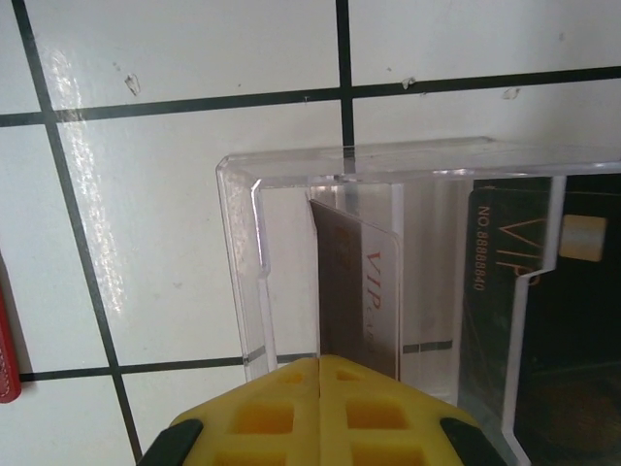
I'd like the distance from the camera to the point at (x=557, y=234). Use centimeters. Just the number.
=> 9.0
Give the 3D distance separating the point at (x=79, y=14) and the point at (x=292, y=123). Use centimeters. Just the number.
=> 7.4
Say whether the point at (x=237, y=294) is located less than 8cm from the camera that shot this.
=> no
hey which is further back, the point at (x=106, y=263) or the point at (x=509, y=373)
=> point at (x=106, y=263)
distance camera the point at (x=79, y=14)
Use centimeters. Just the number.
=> 11.9
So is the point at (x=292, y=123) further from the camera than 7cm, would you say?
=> yes
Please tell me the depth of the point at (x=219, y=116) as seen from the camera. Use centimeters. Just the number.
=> 12.9
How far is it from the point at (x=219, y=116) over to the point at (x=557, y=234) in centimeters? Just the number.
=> 10.5
